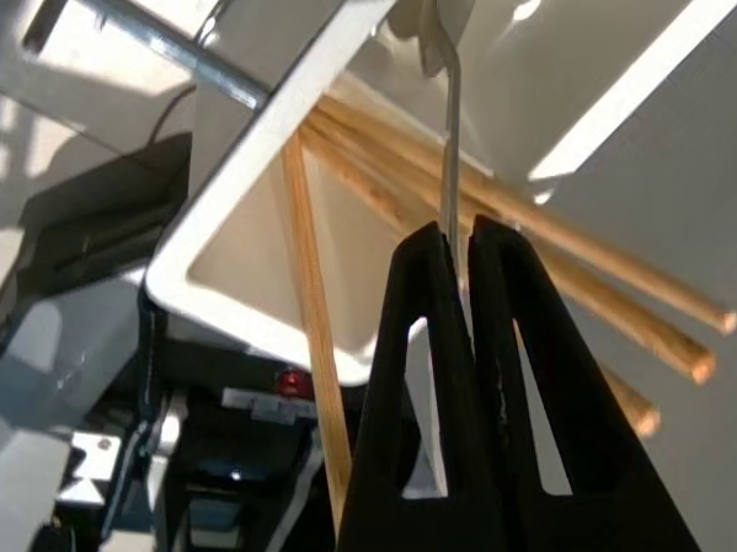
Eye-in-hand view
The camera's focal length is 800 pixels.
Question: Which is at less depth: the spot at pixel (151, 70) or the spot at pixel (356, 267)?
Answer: spot at pixel (356, 267)

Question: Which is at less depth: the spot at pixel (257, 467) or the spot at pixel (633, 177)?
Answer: spot at pixel (633, 177)

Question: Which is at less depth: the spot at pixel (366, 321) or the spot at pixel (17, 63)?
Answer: spot at pixel (366, 321)

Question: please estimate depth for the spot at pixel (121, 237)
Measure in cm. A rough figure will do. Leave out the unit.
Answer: 65

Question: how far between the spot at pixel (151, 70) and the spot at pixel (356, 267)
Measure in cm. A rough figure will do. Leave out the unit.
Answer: 60

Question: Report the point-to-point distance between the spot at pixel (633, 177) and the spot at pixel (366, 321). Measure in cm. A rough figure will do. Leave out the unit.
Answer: 10

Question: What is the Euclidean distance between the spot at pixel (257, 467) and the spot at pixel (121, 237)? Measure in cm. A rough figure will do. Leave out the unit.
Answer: 28

